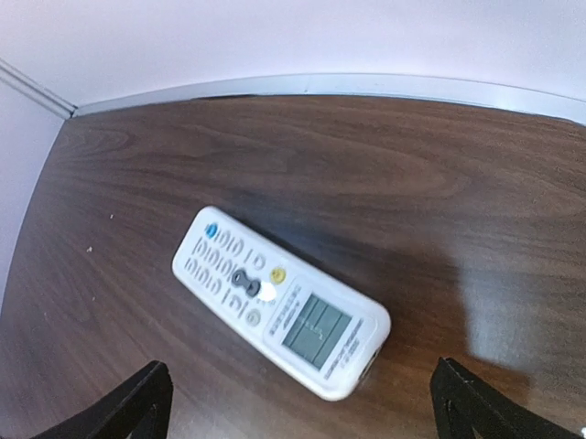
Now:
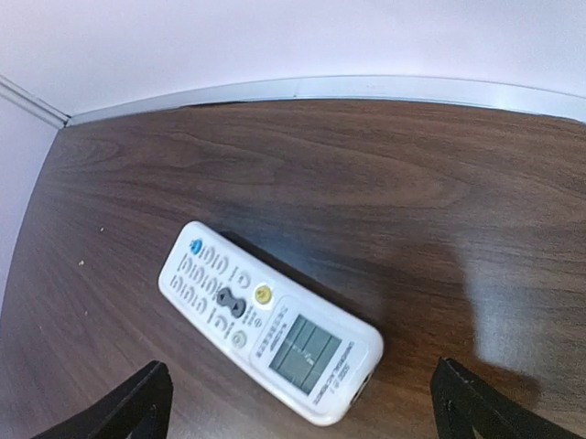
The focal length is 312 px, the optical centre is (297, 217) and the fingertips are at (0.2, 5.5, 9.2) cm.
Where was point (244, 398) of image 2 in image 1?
[254, 378]
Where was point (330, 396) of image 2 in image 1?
[341, 371]
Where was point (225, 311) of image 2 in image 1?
[240, 291]
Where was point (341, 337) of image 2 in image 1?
[351, 315]
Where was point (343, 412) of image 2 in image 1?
[352, 387]
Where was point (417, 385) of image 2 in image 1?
[420, 363]
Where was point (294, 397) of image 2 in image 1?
[306, 372]
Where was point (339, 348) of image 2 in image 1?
[349, 325]
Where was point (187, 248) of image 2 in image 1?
[202, 232]
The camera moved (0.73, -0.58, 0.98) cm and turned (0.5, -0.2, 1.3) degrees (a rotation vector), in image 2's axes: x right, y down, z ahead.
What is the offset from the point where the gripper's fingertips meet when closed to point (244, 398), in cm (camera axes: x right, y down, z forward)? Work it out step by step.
Same point in image 1: (254, 378)
Lens distortion: too large to triangulate
Estimated depth ≈ 15.1 cm
Right of the camera ≈ -2.9 cm
Down from the camera ≈ 10.1 cm
Offset = (right, down, depth) - fingertips = (-2.9, 10.1, 15.1) - (0.2, 5.5, 9.2) = (-3.1, 4.6, 5.9) cm
Between the fingers? no
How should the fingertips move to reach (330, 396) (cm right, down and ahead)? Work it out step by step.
Same point in image 1: (341, 371)
Lens distortion: too large to triangulate
Estimated depth ≈ 11.2 cm
Right of the camera ≈ 1.4 cm
Down from the camera ≈ 7.3 cm
Offset = (right, down, depth) - fingertips = (1.4, 7.3, 11.2) - (0.2, 5.5, 9.2) = (1.2, 1.8, 2.0) cm
Between the fingers? no
